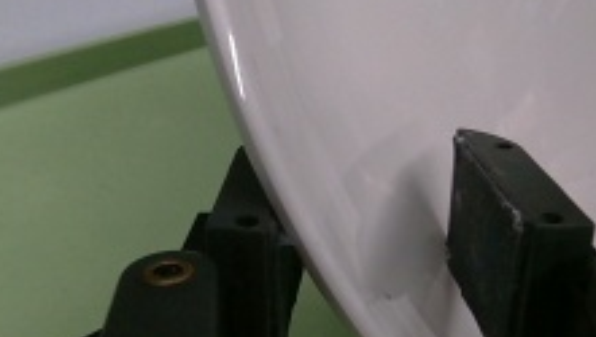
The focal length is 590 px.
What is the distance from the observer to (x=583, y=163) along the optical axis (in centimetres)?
17.0

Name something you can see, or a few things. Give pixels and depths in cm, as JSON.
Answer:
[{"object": "plate", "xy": [440, 31], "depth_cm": 14.9}]

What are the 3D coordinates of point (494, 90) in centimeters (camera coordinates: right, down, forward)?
(5.4, -2.1, 15.8)

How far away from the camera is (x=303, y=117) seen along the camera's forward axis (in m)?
0.10

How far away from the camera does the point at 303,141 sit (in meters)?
0.10

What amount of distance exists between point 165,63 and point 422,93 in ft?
0.45

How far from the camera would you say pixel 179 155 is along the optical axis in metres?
0.21

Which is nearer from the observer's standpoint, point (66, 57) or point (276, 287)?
point (276, 287)

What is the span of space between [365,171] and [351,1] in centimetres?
3.9

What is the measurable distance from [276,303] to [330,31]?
0.06m

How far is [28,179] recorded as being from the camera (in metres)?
0.19

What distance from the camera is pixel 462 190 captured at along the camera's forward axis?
0.335 feet

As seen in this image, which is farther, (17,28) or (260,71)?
(17,28)

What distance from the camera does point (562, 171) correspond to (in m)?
0.16

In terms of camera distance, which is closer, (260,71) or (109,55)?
(260,71)

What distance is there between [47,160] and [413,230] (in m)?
0.13

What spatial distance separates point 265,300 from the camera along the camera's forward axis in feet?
0.26

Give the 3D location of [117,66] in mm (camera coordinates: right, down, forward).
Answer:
(-68, -39, 229)
